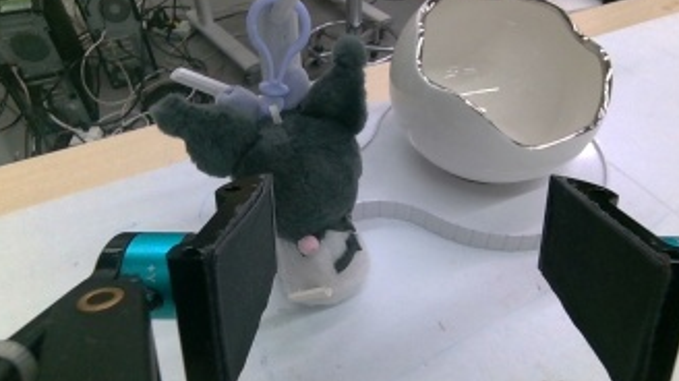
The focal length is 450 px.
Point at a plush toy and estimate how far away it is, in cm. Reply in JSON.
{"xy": [301, 148], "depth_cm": 19.5}
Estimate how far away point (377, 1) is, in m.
2.037
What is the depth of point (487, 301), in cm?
25.4
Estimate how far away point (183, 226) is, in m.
0.284
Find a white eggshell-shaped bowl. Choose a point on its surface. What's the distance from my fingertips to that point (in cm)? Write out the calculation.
Where the fingertips would meet: pixel (404, 214), depth ≈ 11.4 cm
White eggshell-shaped bowl: pixel (502, 75), depth ≈ 32.2 cm
Ahead = object depth - fingertip depth = 32.2 - 11.4 = 20.8 cm
Right of the fingertips ≈ 8.8 cm
Down from the fingertips ≈ -8.6 cm
Distance = √(ahead² + right² + down²) = √(20.8² + 8.8² + (-8.6)²) = 24.2 cm
